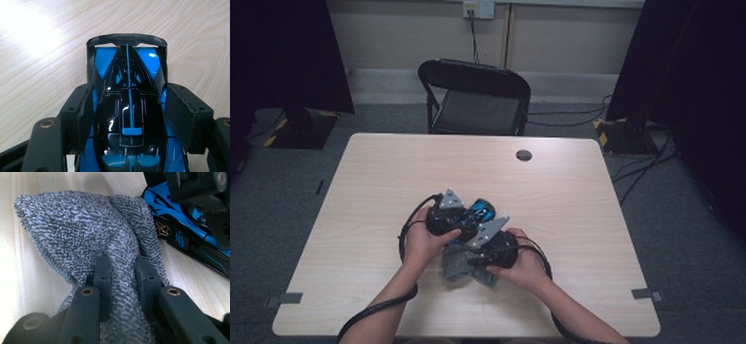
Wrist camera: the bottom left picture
Operator: Distance from camera to the car at pixel <185, 233>: does it exceed 7 centimetres? Return JSON.
Robot: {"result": true}
Operator: Where along the depth axis is the cloth at pixel <77, 228>, counting from the camera? I need it in centimeters. Return JSON.
Robot: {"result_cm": 8.9}
Operator: what is distance of the surface at <22, 192> to the camera
I need it in centimeters. Return JSON.
Robot: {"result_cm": 15.3}
Operator: From where this photo was taken, how far away is the surface at <100, 293>? I need it in centimeters. Return JSON.
Robot: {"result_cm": 7.2}
Operator: Range to the surface at <46, 191>? I need it in centimeters. Return JSON.
Robot: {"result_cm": 15.5}
Operator: Quick one: depth of the surface at <223, 241>? I need it in centimeters. Return JSON.
Robot: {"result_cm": 10.2}
Operator: So how far away from us is the surface at <113, 181> in this picture? I need it in centimeters. Return JSON.
Robot: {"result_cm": 16.5}
Operator: Roughly how far is the car at pixel <185, 233> from the cloth at pixel <77, 228> in the actual scene? I need it in centimeters. Return JSON.
Robot: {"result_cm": 8.3}
